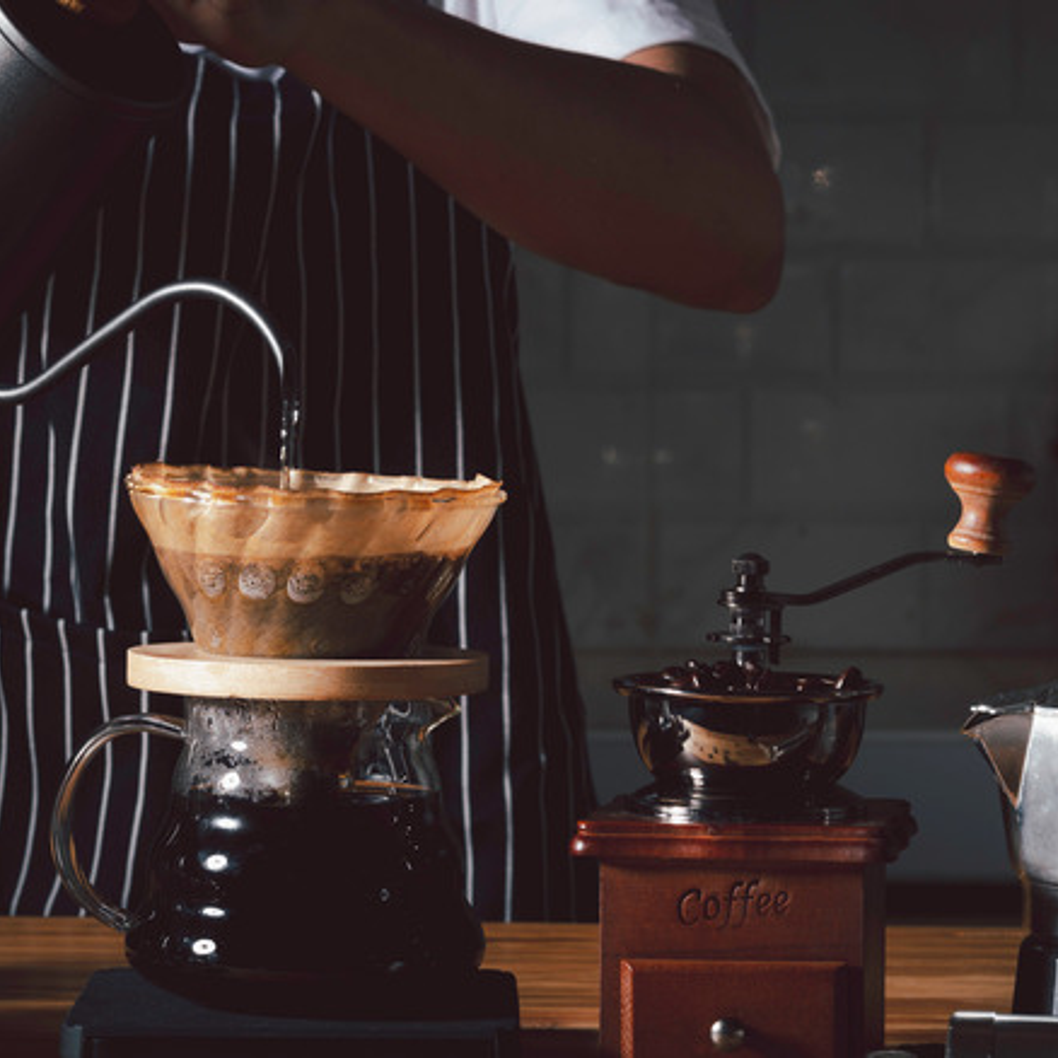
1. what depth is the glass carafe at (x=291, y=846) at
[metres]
About 1.04m
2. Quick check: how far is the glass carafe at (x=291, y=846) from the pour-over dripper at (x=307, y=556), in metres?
About 0.10m
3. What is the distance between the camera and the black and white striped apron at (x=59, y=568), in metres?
About 1.57m
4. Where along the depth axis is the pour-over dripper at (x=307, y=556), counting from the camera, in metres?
About 1.02m
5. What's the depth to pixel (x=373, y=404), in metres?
About 1.59m
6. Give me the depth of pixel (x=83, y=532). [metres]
About 1.56m
